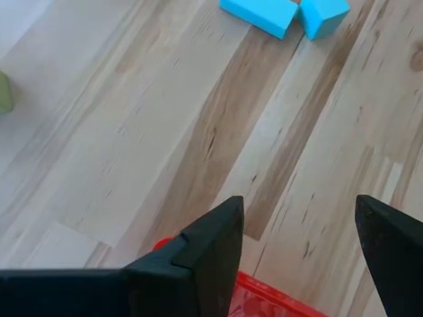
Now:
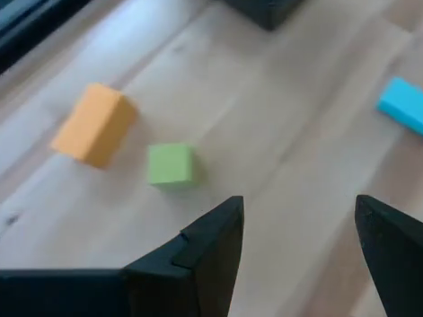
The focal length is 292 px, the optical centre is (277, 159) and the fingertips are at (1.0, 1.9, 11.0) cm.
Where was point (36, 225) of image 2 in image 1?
out of view
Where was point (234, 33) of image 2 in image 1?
out of view
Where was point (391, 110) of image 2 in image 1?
[233, 8]
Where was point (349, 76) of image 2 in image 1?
out of view
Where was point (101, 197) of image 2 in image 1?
out of view
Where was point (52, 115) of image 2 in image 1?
out of view
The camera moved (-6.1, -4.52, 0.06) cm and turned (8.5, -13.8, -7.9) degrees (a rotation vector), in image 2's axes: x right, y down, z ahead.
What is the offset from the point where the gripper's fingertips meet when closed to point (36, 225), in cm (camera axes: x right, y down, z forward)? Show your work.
In image 1: out of view, so can't triangulate
Estimated depth ≈ 22.6 cm
Right of the camera ≈ -18.9 cm
Down from the camera ≈ 5.2 cm
From the fingertips = (right, down, depth) − fingertips = (-18.9, 5.2, 22.6) − (1.0, 1.9, 11.0) = (-19.9, 3.3, 11.6) cm
Is that point where the fingertips would close? no
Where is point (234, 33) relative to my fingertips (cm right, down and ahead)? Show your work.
In image 1: out of view, so can't triangulate
Estimated depth ≈ 28.2 cm
Right of the camera = (x − centre x) × depth / focal length = (234 − 277) × 28.2 / 292 = -4.2 cm
Down from the camera = (y − centre y) × depth / focal length = (33 − 159) × 28.2 / 292 = -12.2 cm
From the fingertips = (right, down, depth) − fingertips = (-4.2, -12.2, 28.2) − (1.0, 1.9, 11.0) = (-5.2, -14.1, 17.2) cm
Is that point where the fingertips would close? no
